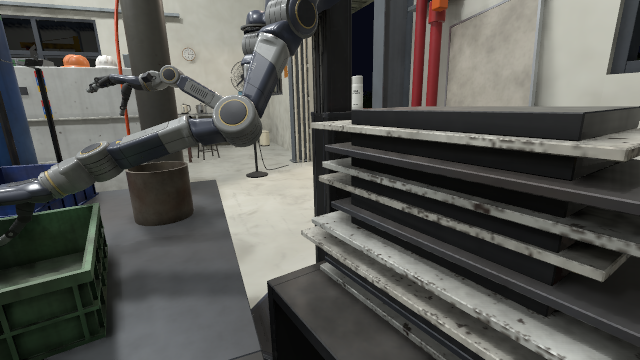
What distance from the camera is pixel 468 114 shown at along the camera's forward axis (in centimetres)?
38.6

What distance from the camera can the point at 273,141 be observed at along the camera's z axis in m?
8.437

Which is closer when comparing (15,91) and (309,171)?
(15,91)

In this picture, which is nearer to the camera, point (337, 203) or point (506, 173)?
point (506, 173)

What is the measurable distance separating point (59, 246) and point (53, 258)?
0.092 feet

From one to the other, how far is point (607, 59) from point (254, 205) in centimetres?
292.1

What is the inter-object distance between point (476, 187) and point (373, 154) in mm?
161

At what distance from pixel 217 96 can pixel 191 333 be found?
814mm

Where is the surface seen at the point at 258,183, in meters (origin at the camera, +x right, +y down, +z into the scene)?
(-0.848, 0.048, 4.225)

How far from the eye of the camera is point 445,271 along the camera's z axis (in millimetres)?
446

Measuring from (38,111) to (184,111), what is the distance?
14.292ft

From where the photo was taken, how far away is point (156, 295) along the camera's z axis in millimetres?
542

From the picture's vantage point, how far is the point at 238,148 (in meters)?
7.546

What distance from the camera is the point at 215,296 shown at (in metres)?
0.535

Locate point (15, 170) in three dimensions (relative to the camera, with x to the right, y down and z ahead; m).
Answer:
(-1.069, -0.033, 1.076)

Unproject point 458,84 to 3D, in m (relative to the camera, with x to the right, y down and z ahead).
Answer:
(1.011, -0.697, 2.238)

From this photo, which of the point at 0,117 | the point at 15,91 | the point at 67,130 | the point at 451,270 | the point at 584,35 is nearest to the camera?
the point at 451,270

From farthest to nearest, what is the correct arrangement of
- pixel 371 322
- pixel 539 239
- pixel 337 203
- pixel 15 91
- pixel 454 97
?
pixel 454 97
pixel 15 91
pixel 337 203
pixel 371 322
pixel 539 239

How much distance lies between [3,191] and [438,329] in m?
0.784

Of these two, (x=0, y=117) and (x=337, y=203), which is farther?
(x=0, y=117)

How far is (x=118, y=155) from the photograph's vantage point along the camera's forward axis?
632 mm

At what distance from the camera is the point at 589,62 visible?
1.551 m

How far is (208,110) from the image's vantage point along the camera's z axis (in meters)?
7.868
